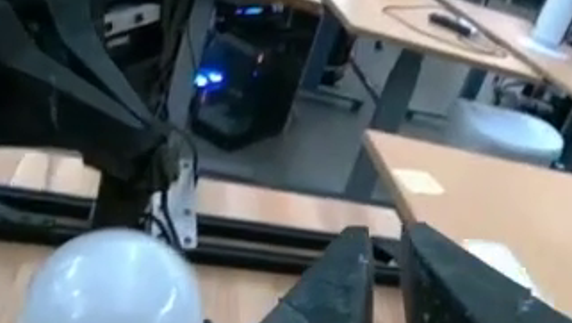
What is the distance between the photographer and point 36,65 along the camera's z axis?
22.1cm

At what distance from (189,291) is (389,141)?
94.3cm

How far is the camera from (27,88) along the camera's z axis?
22.0 centimetres

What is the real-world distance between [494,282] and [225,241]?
59.9 centimetres

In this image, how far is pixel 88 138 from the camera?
0.232m

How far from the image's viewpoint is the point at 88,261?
0.180 metres

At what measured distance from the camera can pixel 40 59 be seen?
224 millimetres

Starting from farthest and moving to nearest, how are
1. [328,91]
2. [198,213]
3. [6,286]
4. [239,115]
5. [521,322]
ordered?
1. [328,91]
2. [239,115]
3. [198,213]
4. [6,286]
5. [521,322]

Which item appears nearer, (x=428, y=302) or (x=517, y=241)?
(x=428, y=302)

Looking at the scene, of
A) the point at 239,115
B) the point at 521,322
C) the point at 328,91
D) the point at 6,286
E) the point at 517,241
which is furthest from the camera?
the point at 328,91

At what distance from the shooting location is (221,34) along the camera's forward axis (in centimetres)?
229.8

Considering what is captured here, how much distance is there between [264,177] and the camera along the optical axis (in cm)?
231.9

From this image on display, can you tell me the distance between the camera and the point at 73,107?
0.224 m

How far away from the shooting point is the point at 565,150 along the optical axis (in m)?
2.518

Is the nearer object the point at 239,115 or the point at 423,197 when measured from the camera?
the point at 423,197

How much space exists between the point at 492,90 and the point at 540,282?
120.19 inches

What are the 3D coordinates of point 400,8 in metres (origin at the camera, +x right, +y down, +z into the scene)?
(0.427, -0.570, 2.118)

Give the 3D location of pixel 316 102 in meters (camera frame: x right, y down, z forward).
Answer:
(0.172, -0.322, 3.153)

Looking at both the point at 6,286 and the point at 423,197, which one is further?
the point at 423,197

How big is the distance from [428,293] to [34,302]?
13.6 centimetres

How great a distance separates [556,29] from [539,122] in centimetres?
84.5

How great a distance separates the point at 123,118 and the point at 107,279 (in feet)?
0.254

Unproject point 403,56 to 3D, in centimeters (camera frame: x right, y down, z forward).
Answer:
(41.3, -36.7, 198.9)
